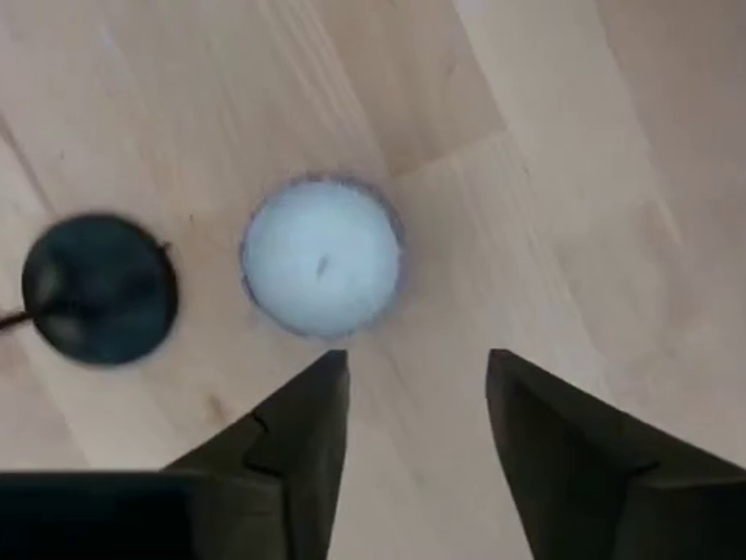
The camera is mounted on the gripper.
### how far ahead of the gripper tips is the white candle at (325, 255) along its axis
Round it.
0.08 m

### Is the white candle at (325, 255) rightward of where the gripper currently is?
no

